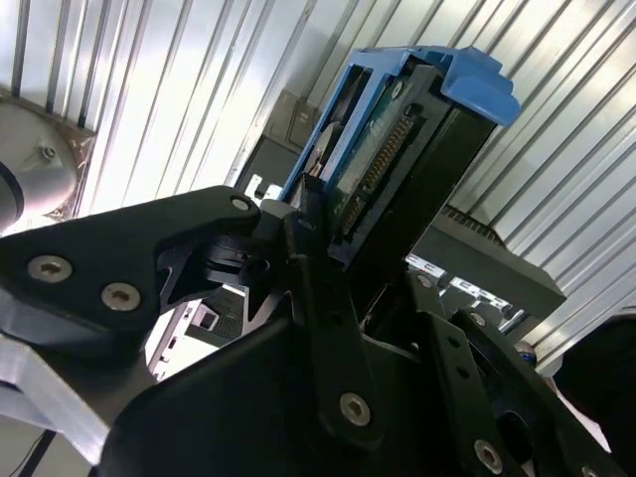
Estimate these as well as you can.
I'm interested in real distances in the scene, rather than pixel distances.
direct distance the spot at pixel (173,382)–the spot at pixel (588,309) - 762mm.
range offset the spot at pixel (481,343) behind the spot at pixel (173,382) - 51mm.
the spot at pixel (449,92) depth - 98mm.
